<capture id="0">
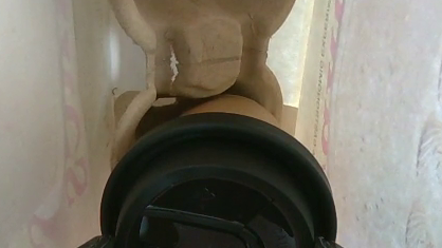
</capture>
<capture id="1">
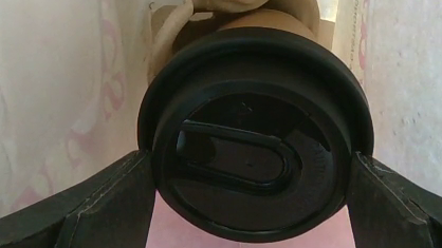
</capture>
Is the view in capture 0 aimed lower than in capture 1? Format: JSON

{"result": "no"}

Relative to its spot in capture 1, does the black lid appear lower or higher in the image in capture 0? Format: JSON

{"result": "lower"}

